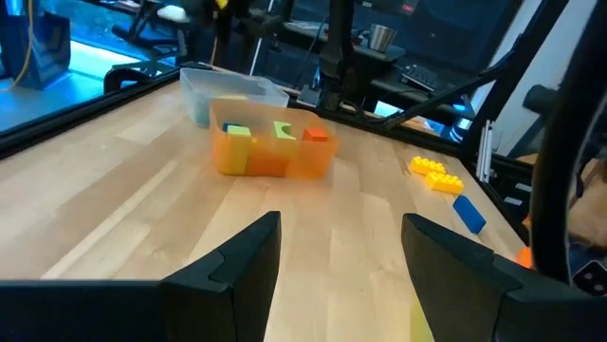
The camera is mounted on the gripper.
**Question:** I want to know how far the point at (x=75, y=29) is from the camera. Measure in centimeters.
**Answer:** 309.4

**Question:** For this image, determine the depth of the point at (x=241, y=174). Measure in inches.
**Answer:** 17.5

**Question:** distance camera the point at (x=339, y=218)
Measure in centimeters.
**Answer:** 41.7

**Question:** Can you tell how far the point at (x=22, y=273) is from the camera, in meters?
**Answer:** 0.243

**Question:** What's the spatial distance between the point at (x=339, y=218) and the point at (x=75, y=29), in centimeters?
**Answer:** 390.5

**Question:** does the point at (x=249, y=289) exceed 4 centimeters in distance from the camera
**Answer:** yes

